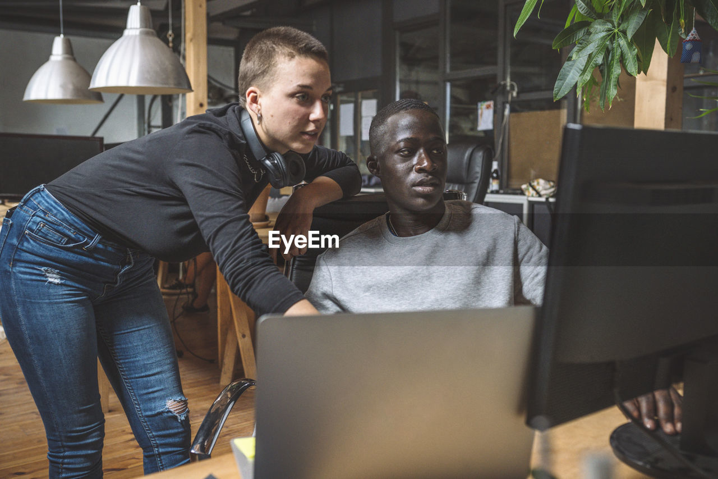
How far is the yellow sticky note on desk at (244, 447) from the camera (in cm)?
68.8
